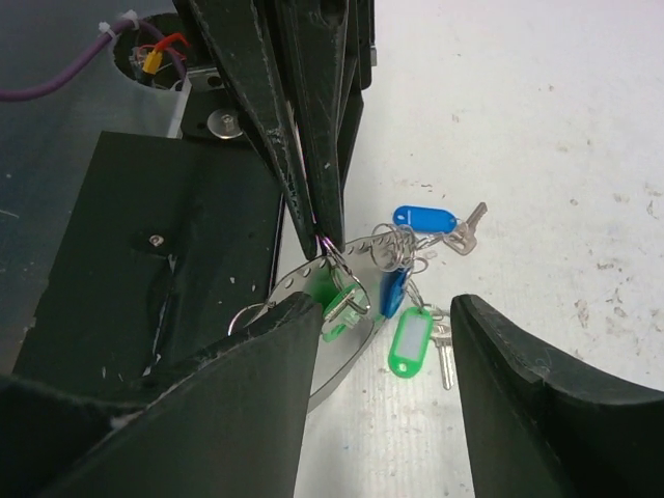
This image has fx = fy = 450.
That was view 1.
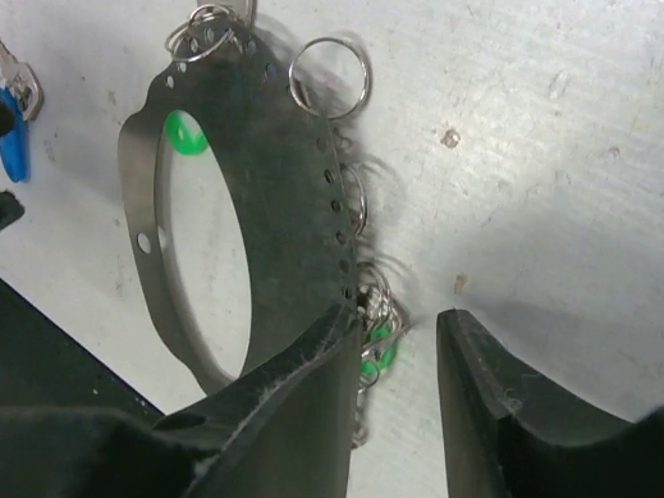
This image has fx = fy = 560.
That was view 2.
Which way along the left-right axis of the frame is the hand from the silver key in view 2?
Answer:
Right.
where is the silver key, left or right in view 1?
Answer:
Right.
